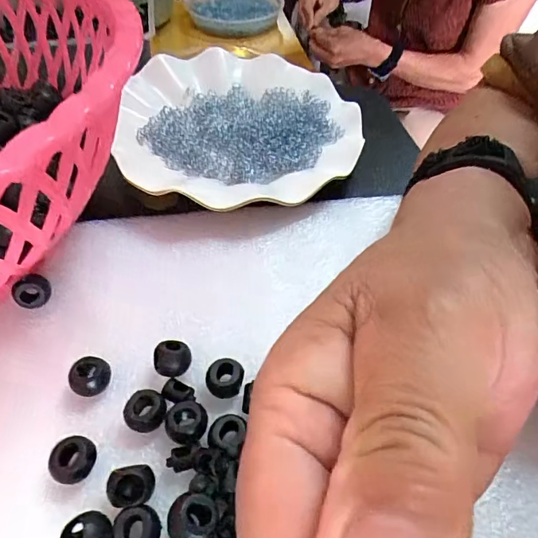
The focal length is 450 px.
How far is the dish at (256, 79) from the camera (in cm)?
33.2
